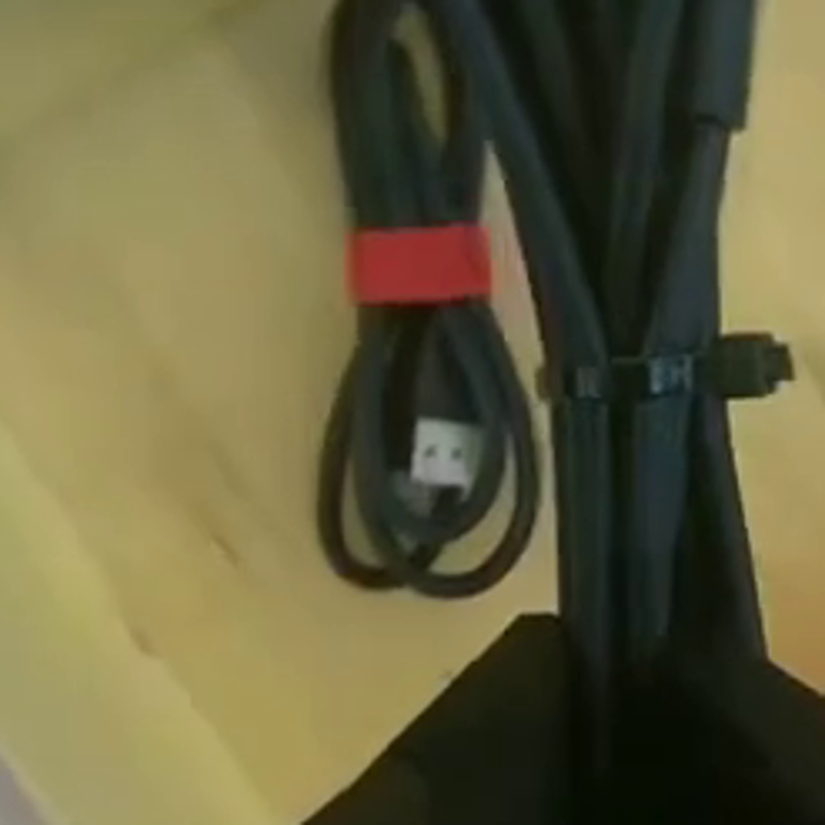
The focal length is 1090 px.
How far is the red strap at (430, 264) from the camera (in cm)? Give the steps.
True size ~ 2.7 cm
Edges: (348, 268), (488, 262)
Size in pixels = sqrt((488 - 348)**2 + (268 - 262)**2) = 140 px
Distance from the camera = focal length * true size / size in pixels = 1090 * 2.7 / 140 = 21.0 cm
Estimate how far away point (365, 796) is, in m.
0.068
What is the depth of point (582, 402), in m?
0.097
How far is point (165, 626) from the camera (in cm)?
23.6
